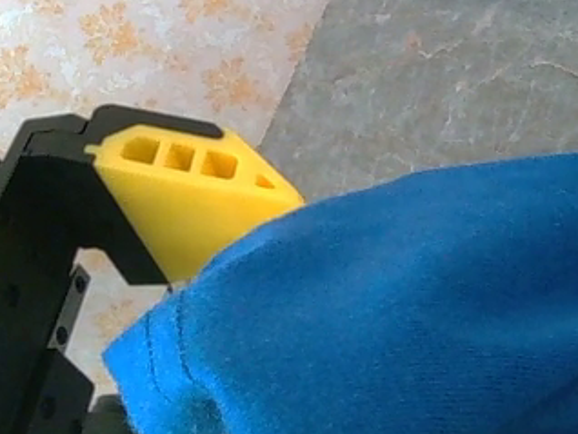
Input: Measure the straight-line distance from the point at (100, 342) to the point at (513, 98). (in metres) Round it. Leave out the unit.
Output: 0.54
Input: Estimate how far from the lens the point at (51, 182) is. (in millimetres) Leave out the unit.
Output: 211
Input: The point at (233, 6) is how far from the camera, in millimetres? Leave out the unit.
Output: 681
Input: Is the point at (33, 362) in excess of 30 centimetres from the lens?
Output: nope
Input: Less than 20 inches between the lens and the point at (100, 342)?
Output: nope
